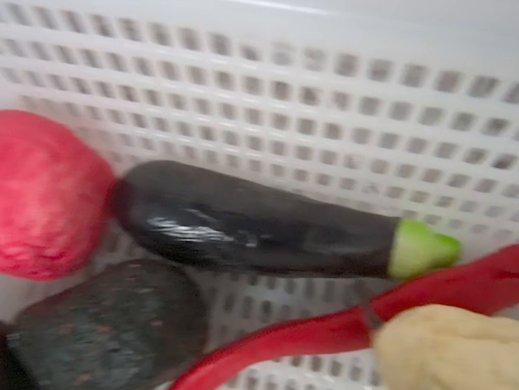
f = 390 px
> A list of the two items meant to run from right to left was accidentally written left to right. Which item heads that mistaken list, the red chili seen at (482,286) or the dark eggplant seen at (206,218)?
the dark eggplant
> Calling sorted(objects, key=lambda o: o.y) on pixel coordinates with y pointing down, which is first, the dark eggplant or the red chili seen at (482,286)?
the dark eggplant
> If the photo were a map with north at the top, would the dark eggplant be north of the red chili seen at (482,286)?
yes
